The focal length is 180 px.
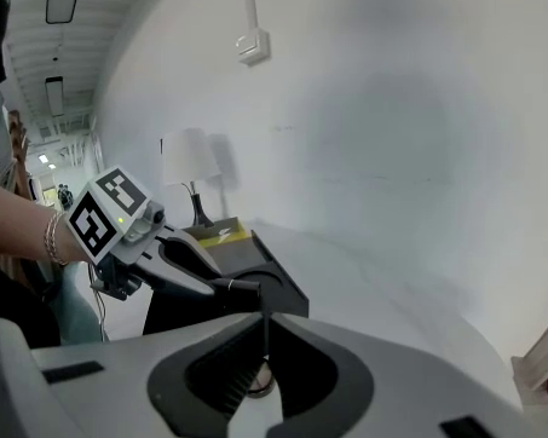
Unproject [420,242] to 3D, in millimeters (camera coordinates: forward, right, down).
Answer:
(385, 367, 58)

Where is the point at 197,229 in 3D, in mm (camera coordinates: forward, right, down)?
(563, -247, 33)

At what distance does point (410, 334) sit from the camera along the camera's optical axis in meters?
0.207

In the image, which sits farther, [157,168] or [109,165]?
[109,165]

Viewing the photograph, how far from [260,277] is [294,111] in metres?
0.438

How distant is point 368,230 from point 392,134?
24.5 centimetres

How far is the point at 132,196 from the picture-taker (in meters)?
0.174

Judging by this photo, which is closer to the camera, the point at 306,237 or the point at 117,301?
the point at 117,301

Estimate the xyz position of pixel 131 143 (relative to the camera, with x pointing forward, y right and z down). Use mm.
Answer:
(1223, -1188, -638)

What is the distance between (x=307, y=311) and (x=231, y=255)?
0.653ft

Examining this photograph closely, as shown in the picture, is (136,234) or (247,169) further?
(247,169)

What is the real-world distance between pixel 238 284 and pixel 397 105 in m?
0.472

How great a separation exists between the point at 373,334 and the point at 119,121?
224.1 cm

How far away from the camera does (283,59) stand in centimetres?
41.7

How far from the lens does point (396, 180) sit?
0.381 meters

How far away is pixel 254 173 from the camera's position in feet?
2.003

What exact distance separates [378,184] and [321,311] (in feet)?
1.058

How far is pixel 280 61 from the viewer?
1.388ft

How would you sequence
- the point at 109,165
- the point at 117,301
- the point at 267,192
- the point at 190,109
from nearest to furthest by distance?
the point at 117,301, the point at 267,192, the point at 190,109, the point at 109,165

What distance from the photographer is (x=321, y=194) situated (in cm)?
50.2

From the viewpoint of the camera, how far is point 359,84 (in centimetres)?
34.7

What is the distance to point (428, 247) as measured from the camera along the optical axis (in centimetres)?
37.5

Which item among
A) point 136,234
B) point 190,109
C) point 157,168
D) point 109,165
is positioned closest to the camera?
point 136,234
